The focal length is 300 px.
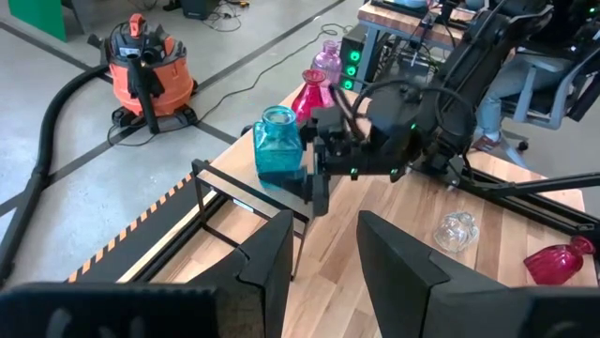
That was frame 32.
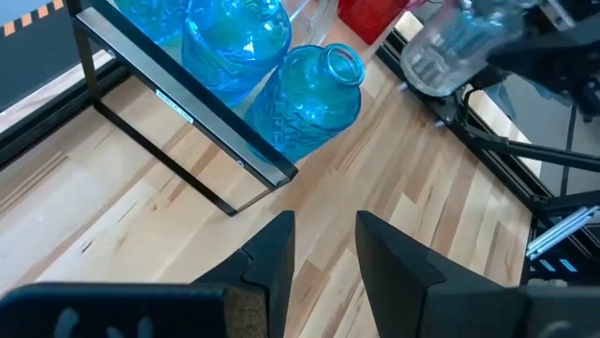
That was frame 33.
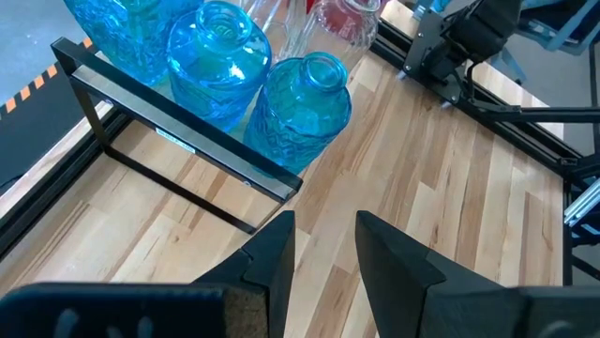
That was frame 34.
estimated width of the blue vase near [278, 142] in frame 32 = 65 mm
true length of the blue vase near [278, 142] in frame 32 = 94 mm
